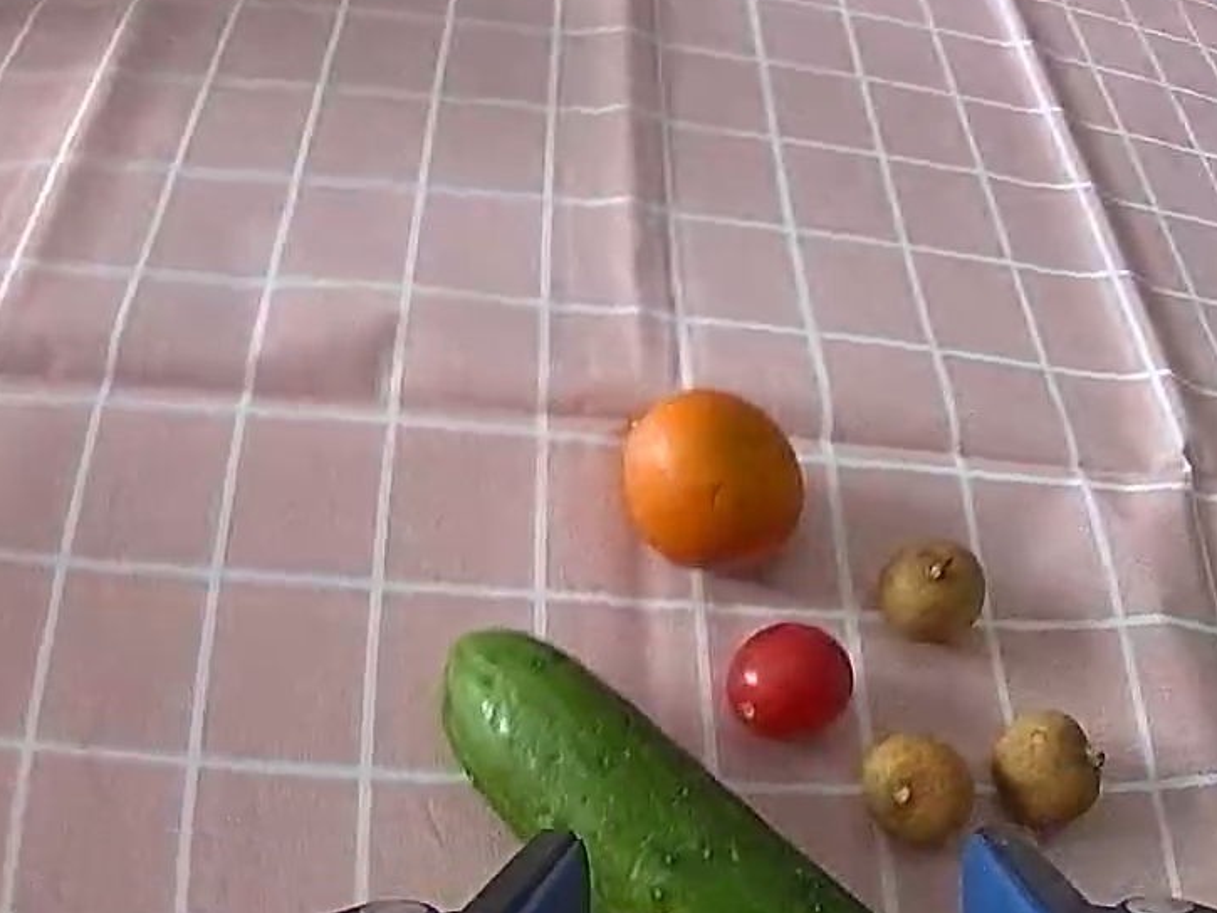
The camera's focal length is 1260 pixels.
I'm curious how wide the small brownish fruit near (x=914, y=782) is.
2.4 cm.
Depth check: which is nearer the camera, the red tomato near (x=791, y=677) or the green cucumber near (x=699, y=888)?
The green cucumber.
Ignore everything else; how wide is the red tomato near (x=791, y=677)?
2.8 cm.
